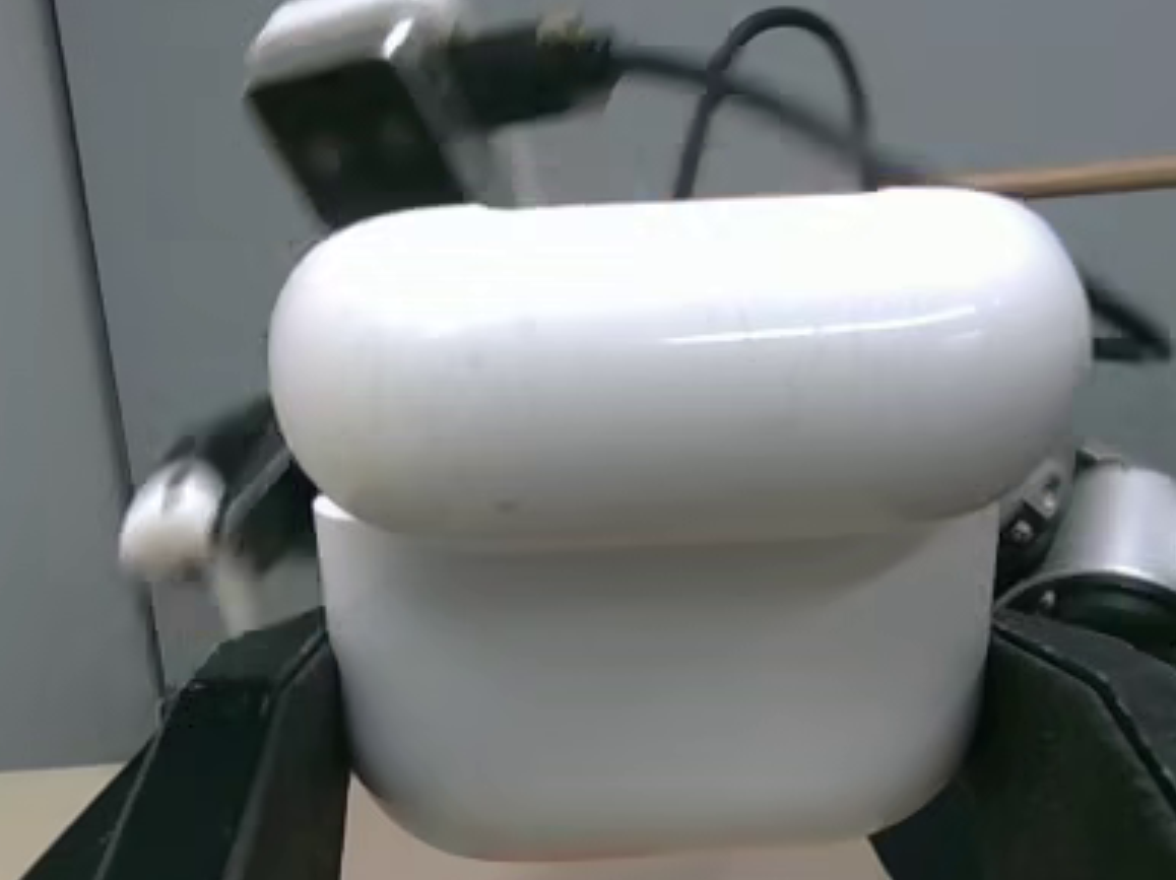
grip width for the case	0.05 m
